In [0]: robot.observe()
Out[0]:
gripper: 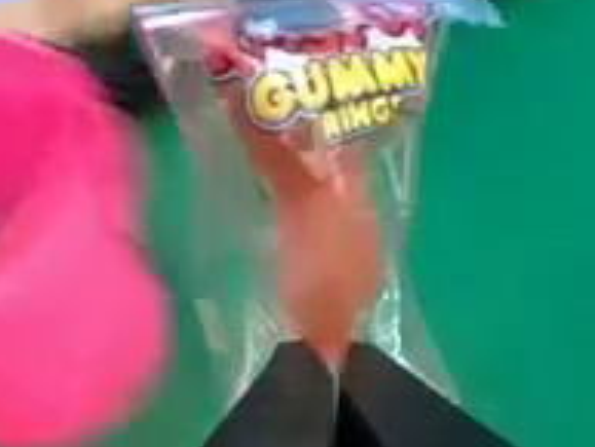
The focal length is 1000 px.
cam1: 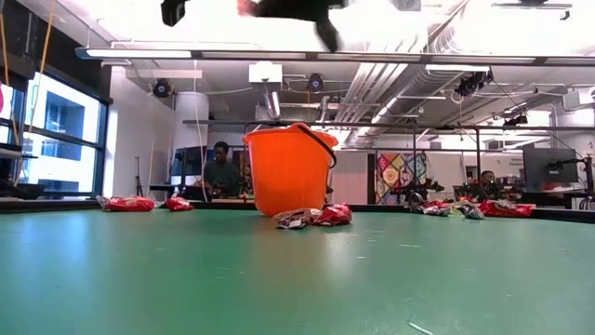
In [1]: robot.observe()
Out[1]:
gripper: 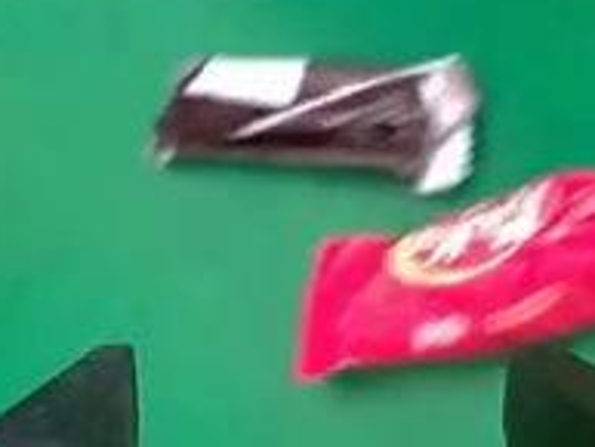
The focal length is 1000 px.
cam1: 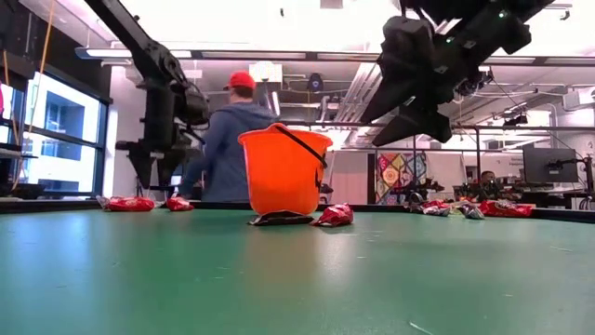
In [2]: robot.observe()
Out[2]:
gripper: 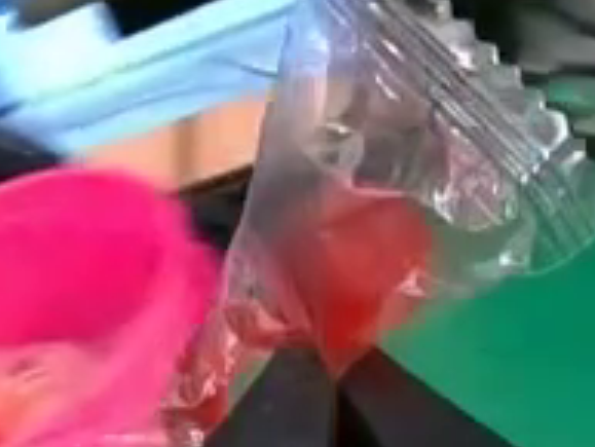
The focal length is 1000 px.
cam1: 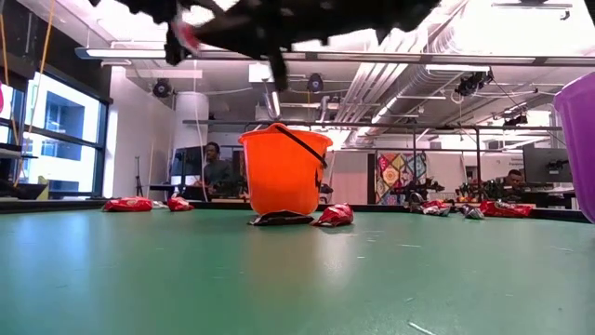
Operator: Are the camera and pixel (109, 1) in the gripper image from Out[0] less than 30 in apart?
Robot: Yes
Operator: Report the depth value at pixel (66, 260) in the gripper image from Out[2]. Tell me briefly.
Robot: 14.5 in.
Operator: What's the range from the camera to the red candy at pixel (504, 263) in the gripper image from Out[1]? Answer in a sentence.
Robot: The depth is 7.6 in.
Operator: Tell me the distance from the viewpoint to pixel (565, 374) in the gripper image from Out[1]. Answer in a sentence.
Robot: It's about 3.9 in away.
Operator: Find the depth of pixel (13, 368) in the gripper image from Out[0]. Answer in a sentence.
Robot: Its depth is about 14.2 in.
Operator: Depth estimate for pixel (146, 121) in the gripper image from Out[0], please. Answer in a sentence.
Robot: Pixel (146, 121) in the gripper image from Out[0] sits about 20.8 in away.
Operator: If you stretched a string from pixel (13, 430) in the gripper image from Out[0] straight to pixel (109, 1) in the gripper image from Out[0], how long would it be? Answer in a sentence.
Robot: I get 12.6 in.
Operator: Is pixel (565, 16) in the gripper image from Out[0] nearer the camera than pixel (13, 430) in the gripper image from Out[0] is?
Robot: No
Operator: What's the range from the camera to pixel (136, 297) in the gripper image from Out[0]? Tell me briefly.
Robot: Depth: 15.8 in.
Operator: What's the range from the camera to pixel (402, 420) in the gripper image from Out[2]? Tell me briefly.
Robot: 3.4 in, roughly.
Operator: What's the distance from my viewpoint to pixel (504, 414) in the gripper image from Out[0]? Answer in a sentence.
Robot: It's 14.3 in away.
